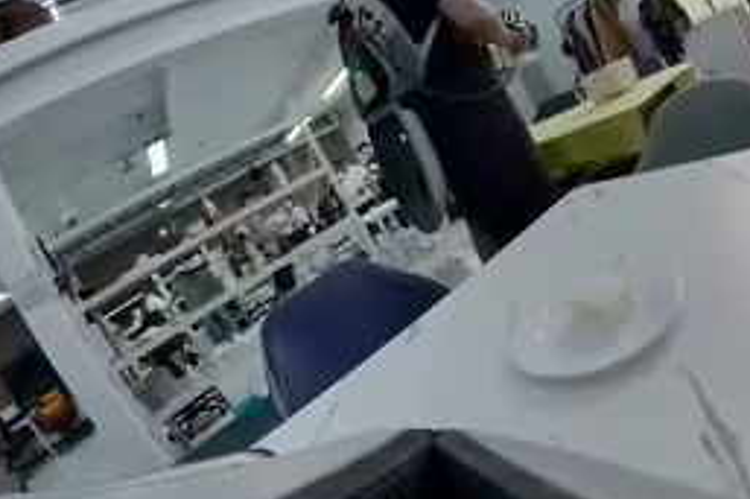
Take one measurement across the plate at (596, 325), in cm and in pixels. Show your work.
Actual size ≈ 14.8 cm
Edge pixels: (512, 361), (680, 287)
Apparent size = √((680 − 512)² + (361 − 287)²) = 184 px
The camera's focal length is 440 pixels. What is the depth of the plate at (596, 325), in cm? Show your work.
Distance from the camera = focal length × actual size / apparent size = 440 × 14.8 / 184 = 35.4 cm
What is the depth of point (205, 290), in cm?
262.8
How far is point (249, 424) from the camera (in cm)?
243.9
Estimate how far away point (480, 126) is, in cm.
120.3
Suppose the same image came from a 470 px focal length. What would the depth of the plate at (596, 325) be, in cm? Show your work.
Distance from the camera = focal length × actual size / apparent size = 470 × 14.8 / 184 = 37.8 cm
